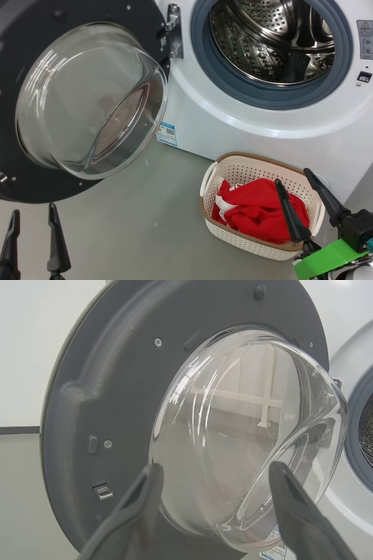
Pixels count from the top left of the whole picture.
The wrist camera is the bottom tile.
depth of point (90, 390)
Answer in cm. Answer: 24 cm
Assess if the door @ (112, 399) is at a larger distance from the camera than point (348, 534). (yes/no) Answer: No
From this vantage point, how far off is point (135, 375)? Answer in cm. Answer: 26 cm
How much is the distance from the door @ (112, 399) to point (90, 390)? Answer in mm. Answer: 19 mm
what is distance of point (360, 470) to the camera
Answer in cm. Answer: 53 cm
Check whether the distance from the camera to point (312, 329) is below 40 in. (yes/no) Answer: Yes
